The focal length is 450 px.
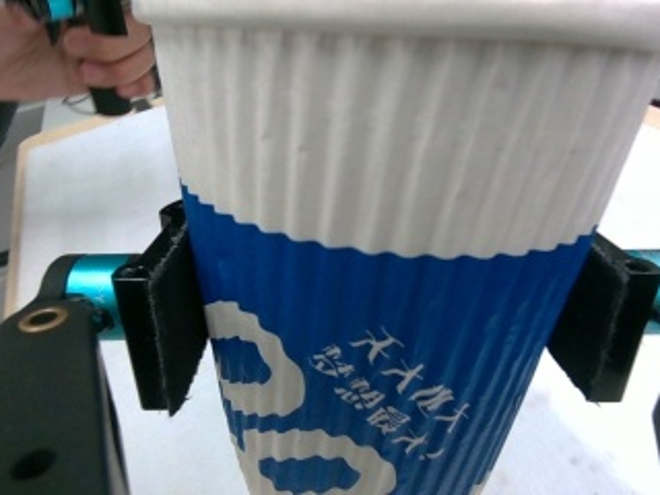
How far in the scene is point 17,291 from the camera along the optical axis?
31.1cm

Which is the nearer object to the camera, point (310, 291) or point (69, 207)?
point (310, 291)

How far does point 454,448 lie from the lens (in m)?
0.080

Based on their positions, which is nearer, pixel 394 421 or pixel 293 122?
pixel 293 122

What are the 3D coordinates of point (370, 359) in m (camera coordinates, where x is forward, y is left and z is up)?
(0.069, -0.006, -0.017)

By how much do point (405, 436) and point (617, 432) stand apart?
6.72 inches

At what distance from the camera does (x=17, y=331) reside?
6.6 centimetres

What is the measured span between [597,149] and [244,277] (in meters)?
0.052

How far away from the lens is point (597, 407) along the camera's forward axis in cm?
20.4

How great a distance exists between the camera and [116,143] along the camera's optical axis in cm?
46.8

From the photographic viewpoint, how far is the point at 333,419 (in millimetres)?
76

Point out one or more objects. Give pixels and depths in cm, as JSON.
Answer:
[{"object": "cup", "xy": [388, 256], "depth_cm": 6.0}]

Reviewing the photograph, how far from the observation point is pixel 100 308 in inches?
3.19

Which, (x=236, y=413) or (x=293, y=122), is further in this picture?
(x=236, y=413)

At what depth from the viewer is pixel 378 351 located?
0.222 feet

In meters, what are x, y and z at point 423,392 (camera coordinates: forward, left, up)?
(0.071, -0.015, -0.023)

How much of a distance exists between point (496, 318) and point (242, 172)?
0.138ft

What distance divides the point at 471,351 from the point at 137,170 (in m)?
0.416
